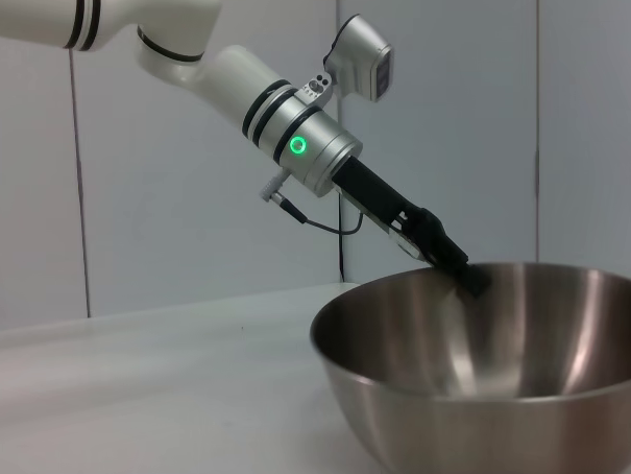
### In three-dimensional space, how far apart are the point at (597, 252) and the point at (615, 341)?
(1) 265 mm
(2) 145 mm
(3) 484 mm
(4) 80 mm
1

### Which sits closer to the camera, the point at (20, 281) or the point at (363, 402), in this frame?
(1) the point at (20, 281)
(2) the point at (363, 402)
2

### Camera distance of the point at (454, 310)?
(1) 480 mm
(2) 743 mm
1

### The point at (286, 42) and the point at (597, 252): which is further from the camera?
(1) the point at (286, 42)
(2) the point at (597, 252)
1

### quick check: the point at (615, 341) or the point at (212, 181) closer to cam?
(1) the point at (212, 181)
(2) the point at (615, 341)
2

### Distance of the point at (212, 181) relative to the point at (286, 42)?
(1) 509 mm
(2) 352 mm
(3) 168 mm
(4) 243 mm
4

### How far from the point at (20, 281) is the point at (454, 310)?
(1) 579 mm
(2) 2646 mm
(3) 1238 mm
1

